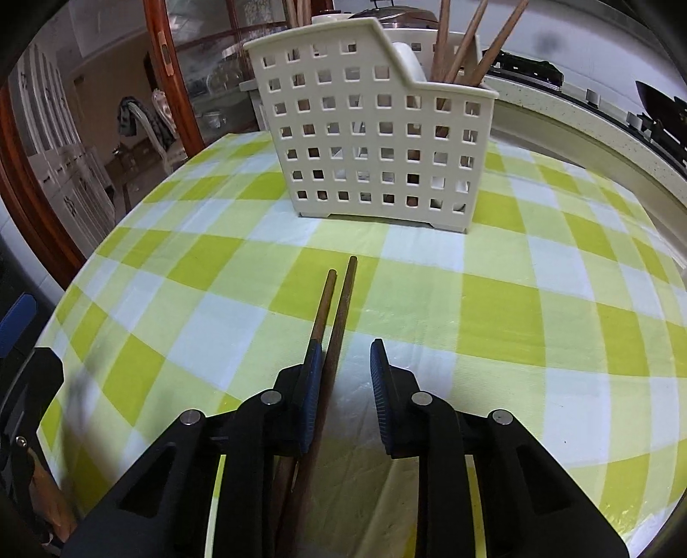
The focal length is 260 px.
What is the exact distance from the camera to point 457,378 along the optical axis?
0.119 metres

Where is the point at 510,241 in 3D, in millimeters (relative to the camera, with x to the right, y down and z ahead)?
(126, -32, 173)

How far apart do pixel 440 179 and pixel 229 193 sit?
227 mm

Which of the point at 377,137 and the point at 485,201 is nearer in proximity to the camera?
the point at 377,137

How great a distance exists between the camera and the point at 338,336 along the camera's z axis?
0.142 meters

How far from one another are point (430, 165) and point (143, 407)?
241mm

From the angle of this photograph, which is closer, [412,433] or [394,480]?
[412,433]

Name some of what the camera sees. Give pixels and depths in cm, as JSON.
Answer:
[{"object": "cream perforated utensil caddy", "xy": [373, 141], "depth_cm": 14.7}, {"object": "green checked tablecloth", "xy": [515, 322], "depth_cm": 13.3}]

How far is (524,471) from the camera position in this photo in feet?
0.150

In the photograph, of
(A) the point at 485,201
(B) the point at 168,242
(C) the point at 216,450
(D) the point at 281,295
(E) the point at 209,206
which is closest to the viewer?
(C) the point at 216,450

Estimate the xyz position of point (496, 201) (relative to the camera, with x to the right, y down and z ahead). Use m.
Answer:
(0.138, -0.075, 0.207)

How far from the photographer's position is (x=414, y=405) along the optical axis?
7.4 centimetres

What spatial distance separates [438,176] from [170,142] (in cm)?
243.7

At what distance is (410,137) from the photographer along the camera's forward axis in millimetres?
138

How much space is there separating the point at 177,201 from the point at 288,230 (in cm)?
20.8

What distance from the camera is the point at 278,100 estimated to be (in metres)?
0.135

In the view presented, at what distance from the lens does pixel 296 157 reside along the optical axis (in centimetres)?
17.3

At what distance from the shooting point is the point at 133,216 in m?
0.298
